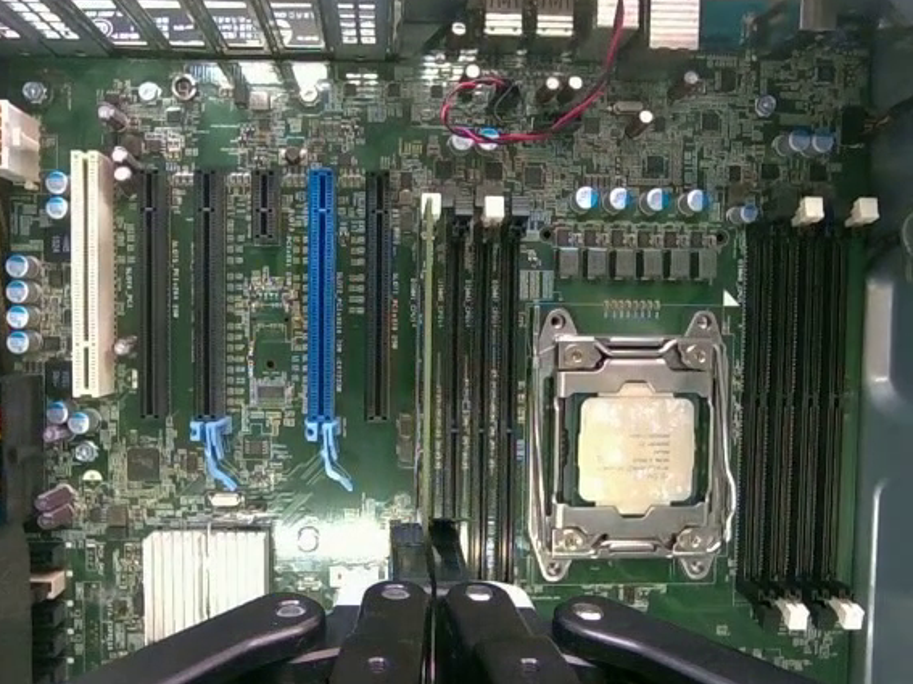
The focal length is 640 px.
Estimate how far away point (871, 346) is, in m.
0.240
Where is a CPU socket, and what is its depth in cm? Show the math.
Pixel: (632, 480)
Opposite edges: (632, 337), (632, 556)
Size in pixels = 556 - 337 = 219 px
True size ~ 8.2 cm
Depth = focal length * true size / size in pixels = 640 * 8.2 / 219 = 24.0 cm
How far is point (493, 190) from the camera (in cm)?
23.5
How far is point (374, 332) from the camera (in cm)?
23.3
